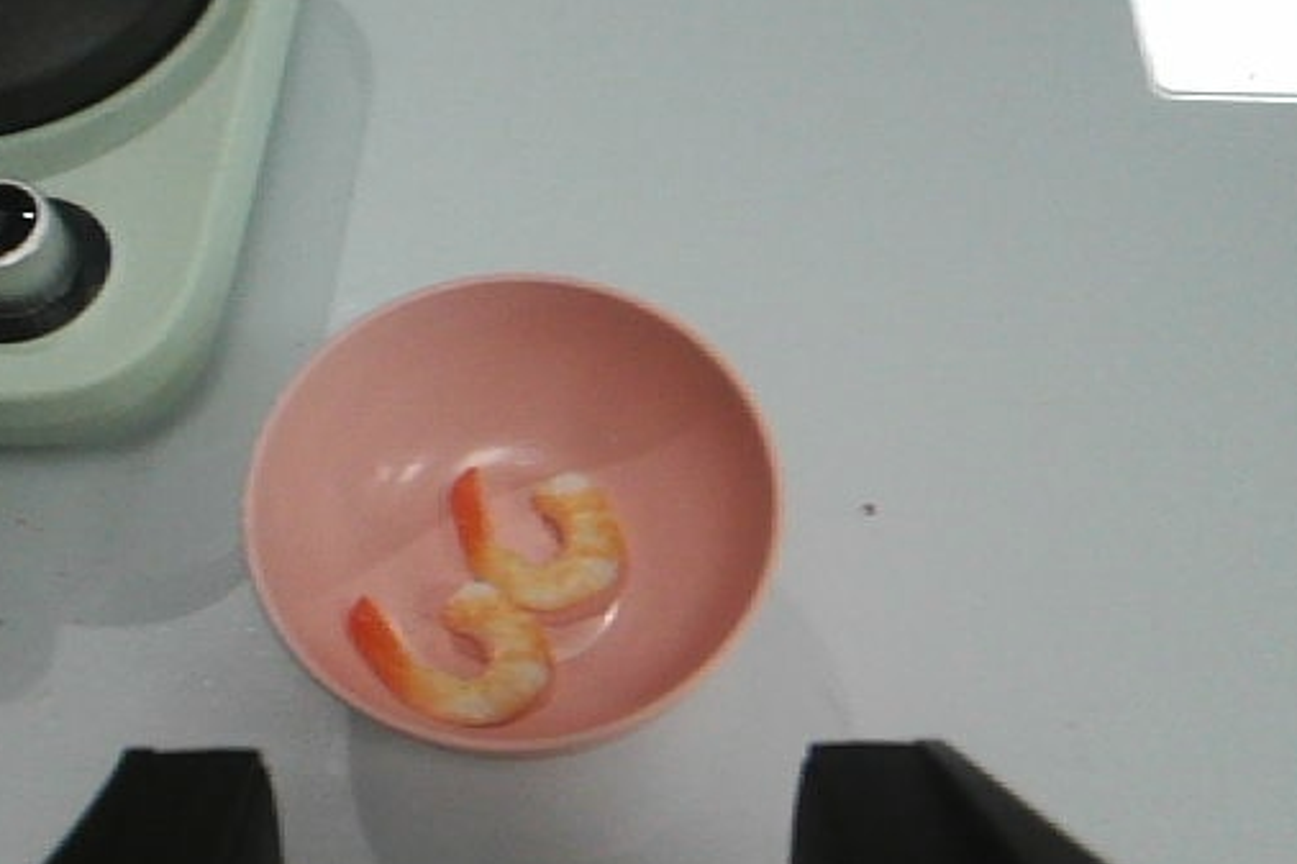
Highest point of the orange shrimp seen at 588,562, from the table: 1.6 centimetres
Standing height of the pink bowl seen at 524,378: 5.7 centimetres
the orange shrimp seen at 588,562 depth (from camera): 34.8 centimetres
